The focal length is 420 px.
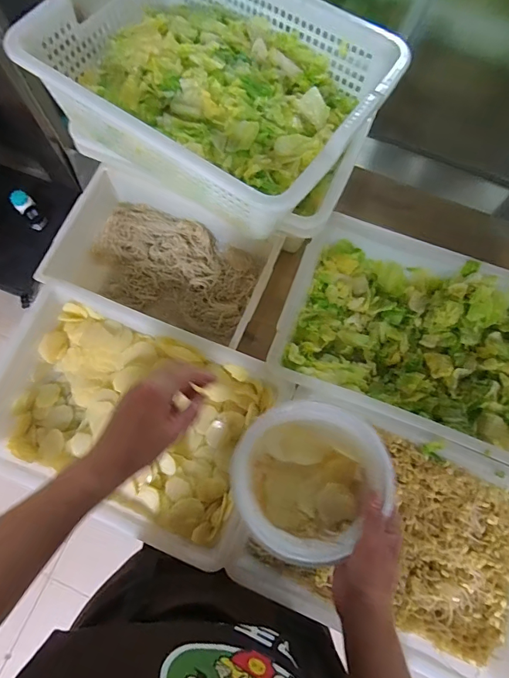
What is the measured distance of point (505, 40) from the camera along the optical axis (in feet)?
2.836

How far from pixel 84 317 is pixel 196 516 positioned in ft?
1.188

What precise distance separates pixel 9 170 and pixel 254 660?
2.030 meters

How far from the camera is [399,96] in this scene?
100.7 centimetres

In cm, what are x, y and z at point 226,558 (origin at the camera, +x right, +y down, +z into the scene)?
(-3.8, 28.8, 54.9)

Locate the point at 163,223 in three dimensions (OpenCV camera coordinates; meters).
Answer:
(-0.165, -0.208, 0.767)

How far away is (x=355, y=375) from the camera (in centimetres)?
67.8

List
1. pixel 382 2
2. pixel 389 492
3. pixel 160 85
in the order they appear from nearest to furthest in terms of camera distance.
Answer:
1. pixel 389 492
2. pixel 160 85
3. pixel 382 2

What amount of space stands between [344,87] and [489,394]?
50.5 cm

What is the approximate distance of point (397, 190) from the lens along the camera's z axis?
817 mm

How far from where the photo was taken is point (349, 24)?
578mm

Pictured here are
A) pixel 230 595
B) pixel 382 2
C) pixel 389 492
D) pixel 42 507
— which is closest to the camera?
pixel 42 507

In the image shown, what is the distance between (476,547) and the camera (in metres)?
0.614

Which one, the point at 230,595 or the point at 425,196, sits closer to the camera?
the point at 230,595

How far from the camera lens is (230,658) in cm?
28.1

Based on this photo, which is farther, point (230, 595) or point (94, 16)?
point (94, 16)

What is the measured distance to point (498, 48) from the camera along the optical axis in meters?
0.876

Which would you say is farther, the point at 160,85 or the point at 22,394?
the point at 22,394

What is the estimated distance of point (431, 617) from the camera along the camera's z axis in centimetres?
59.4

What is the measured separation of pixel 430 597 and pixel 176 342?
0.505 metres

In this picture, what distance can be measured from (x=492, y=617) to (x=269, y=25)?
90.9cm

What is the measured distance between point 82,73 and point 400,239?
0.559 m

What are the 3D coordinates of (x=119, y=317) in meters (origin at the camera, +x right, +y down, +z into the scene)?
(-0.218, -0.034, 0.683)
